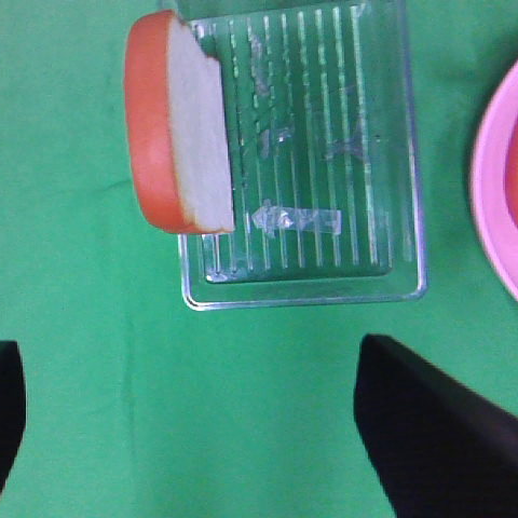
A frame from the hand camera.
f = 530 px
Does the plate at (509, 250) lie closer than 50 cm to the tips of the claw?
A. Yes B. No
A
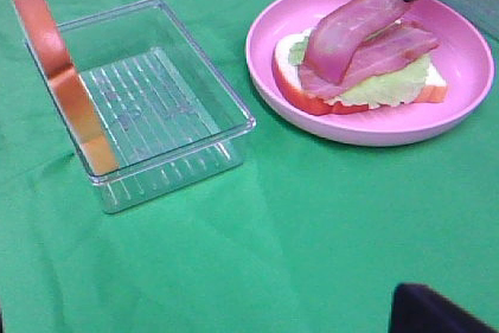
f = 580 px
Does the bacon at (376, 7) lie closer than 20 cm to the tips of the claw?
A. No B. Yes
A
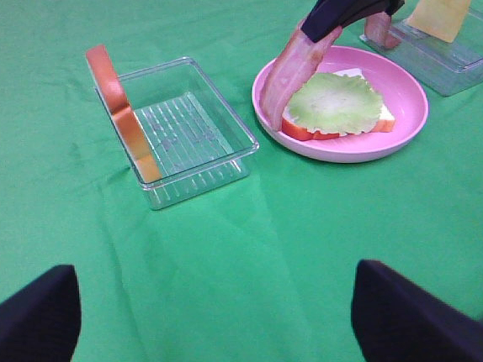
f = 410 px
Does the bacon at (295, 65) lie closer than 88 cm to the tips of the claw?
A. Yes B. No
A
